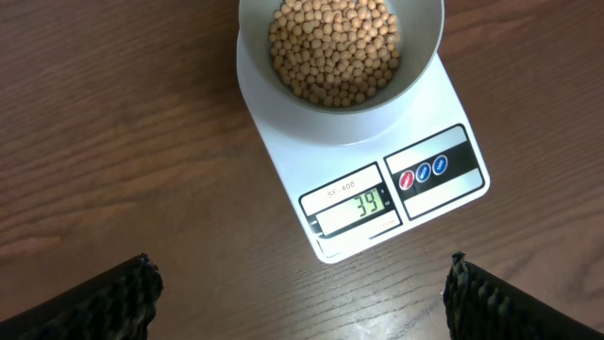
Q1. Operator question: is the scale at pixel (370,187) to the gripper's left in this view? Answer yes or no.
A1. no

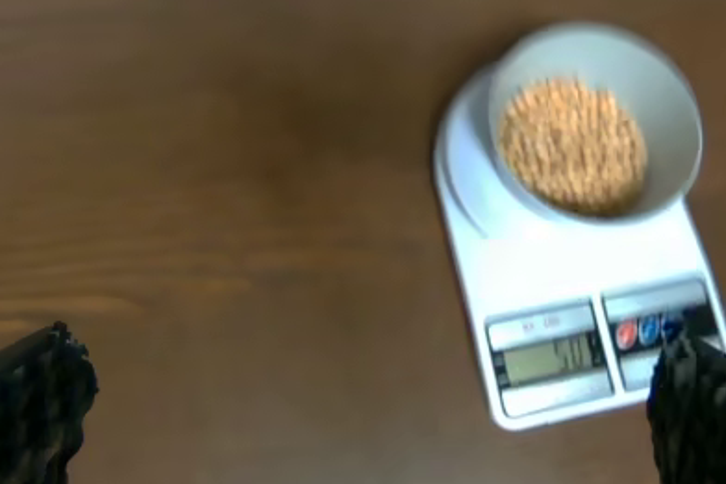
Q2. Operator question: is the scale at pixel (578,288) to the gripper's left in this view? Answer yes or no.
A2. no

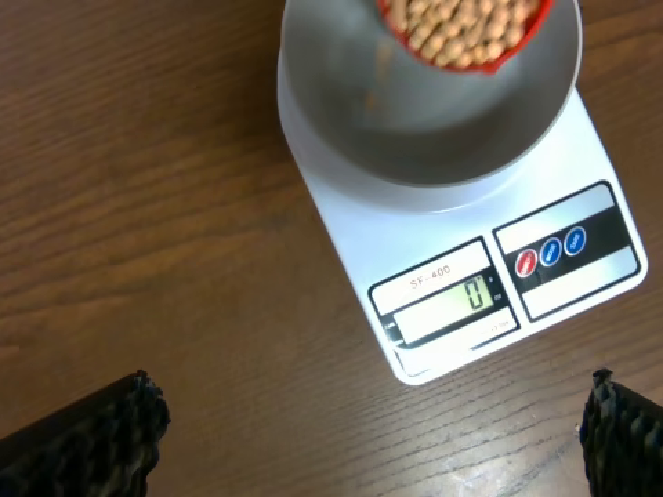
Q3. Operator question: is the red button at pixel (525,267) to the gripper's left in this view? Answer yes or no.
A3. no

